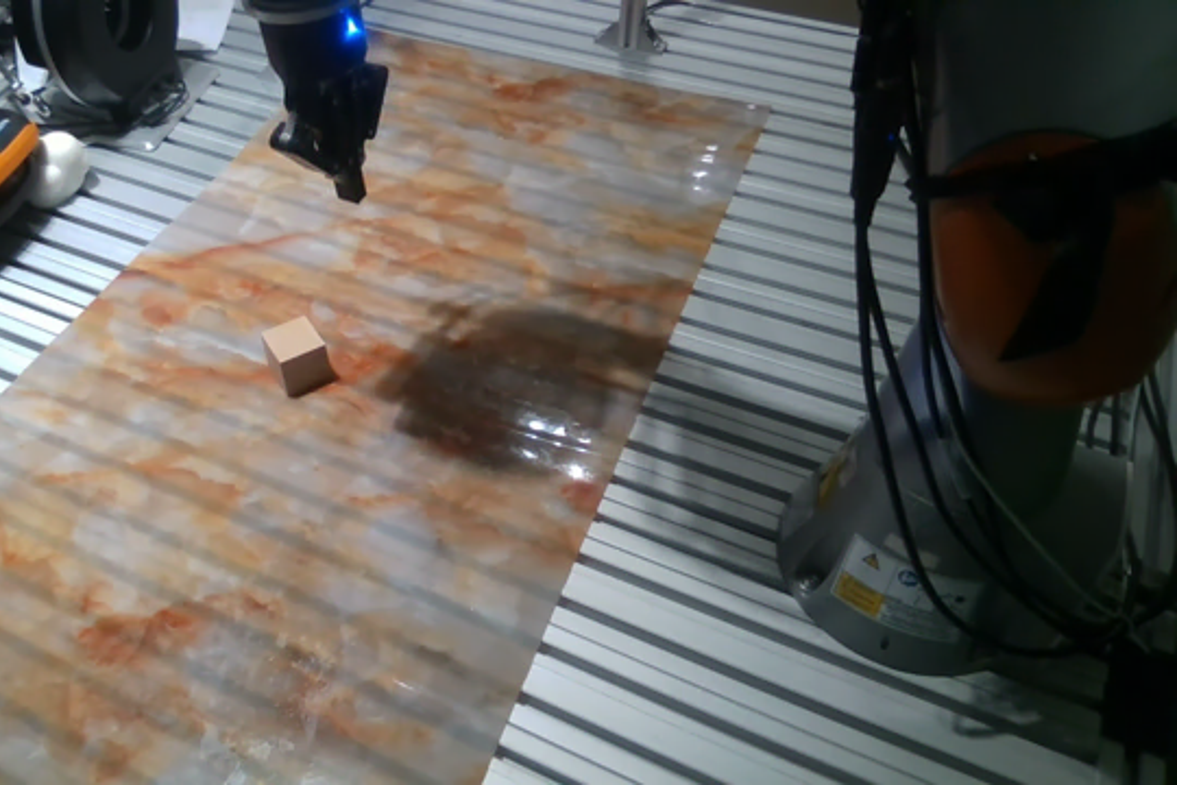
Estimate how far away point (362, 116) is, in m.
0.792
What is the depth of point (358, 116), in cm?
78.7
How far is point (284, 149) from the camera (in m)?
0.756
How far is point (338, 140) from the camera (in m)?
0.778
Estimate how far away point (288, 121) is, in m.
0.745
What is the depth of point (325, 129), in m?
0.770
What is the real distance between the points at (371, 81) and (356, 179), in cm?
8.0
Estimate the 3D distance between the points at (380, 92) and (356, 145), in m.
0.047
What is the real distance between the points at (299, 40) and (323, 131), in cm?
8.3
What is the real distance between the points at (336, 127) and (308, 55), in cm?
6.9
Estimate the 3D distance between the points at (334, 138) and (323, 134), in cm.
1.3
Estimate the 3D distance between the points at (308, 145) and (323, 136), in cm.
3.5
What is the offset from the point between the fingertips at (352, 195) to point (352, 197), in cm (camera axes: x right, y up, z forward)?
0.2, -0.4, -1.3
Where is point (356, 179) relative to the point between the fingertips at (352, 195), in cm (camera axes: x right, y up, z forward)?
0.5, 1.1, -1.0
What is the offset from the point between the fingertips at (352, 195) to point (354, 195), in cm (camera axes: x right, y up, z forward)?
0.4, -0.3, -1.6
